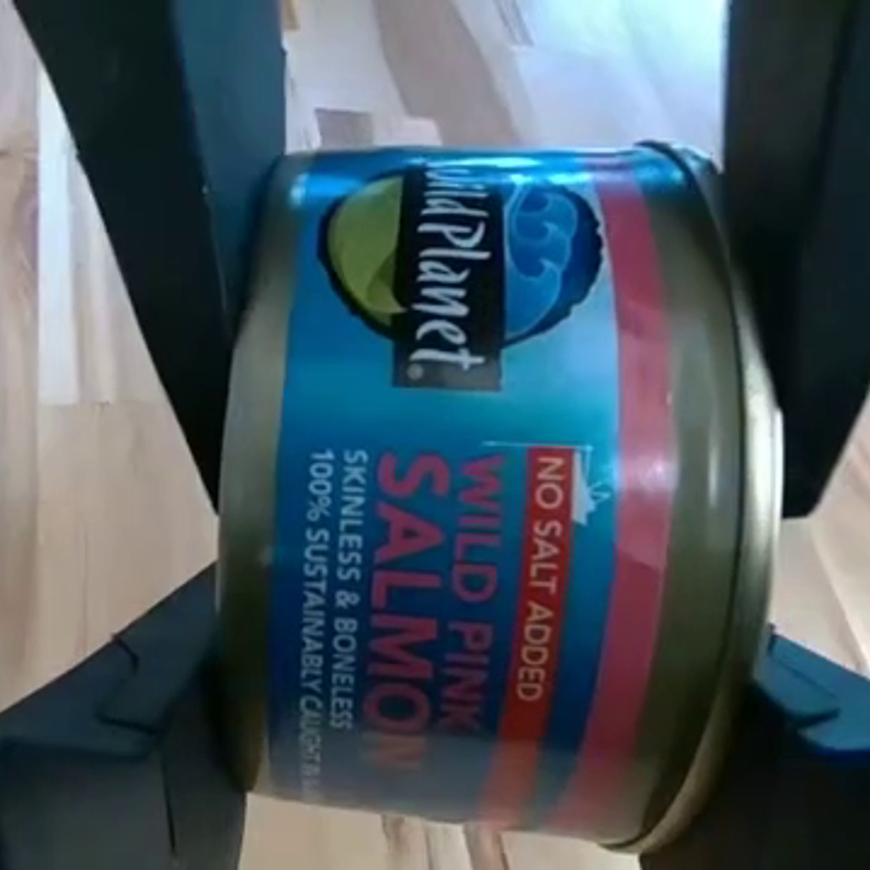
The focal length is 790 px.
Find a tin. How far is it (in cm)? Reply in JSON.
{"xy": [505, 464], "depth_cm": 6.3}
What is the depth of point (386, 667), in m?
0.067
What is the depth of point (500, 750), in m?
0.069
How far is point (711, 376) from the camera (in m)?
0.063
